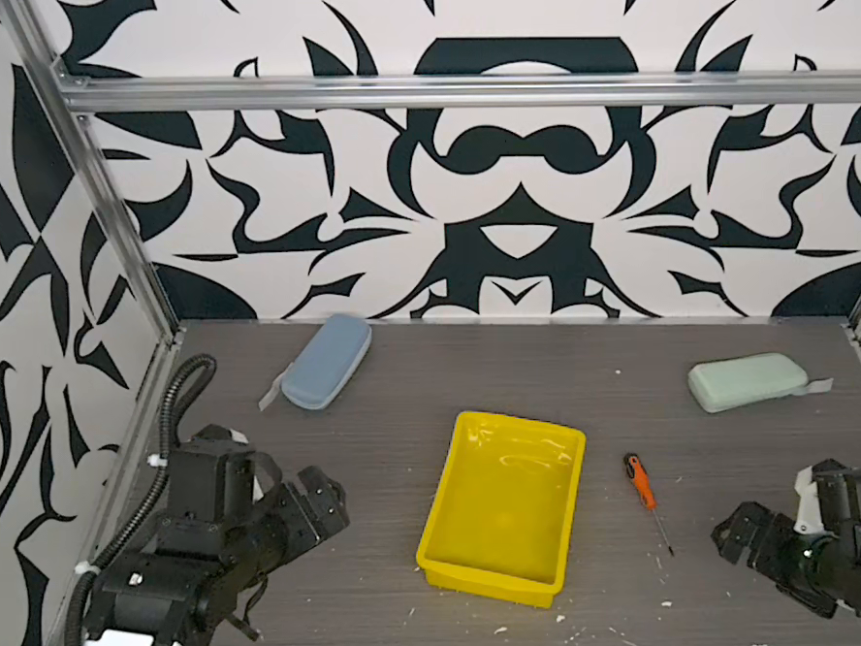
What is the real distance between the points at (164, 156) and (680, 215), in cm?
76.5
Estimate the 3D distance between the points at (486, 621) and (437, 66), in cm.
70.5
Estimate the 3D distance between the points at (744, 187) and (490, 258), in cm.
39.7
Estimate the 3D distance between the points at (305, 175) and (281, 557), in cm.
62.0
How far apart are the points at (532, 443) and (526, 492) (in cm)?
6.9
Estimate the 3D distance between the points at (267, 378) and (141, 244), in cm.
29.6
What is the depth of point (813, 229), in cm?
114.9
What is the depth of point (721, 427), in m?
1.11
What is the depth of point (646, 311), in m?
1.27
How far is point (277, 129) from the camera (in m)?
1.02
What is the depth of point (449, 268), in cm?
118.8
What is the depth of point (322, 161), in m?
1.05
